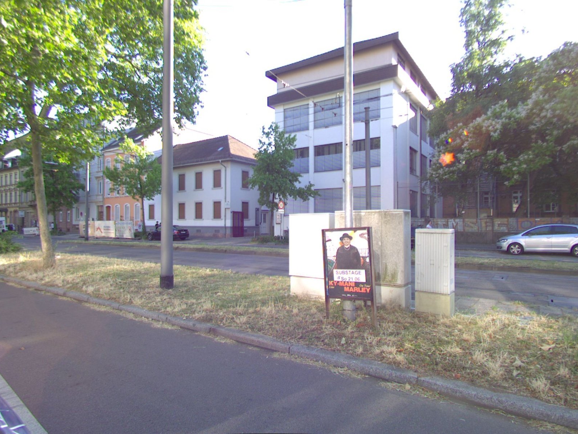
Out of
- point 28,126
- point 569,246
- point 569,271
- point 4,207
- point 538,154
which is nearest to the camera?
point 28,126

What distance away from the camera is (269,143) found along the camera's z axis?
1114 inches

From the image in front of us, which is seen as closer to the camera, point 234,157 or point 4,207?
point 234,157

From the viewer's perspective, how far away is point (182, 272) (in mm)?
9415

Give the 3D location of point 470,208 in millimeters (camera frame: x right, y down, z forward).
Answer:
(19103, -916, 38827)

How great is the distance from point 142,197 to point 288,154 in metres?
17.7

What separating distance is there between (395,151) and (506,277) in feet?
61.6

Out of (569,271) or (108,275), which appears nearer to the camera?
(108,275)

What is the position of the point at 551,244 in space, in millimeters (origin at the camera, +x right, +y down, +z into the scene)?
(12794, 1297, 18158)

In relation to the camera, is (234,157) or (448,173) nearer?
(448,173)

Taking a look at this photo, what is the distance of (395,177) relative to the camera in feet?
92.0

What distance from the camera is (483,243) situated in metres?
24.6

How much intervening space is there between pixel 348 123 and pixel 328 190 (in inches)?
1032

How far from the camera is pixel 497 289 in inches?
344

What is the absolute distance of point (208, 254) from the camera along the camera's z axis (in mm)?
19142

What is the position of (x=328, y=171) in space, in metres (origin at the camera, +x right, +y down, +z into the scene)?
(3.32, -3.71, 30.83)

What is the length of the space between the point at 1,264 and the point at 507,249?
2188 cm

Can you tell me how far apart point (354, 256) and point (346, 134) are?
4.98 feet

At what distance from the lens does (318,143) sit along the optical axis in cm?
3123

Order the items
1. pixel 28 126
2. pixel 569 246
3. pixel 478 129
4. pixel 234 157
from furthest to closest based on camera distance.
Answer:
pixel 234 157
pixel 478 129
pixel 569 246
pixel 28 126

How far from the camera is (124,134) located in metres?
11.3

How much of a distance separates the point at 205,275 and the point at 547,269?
33.5 ft

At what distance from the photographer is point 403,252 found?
5.29 meters
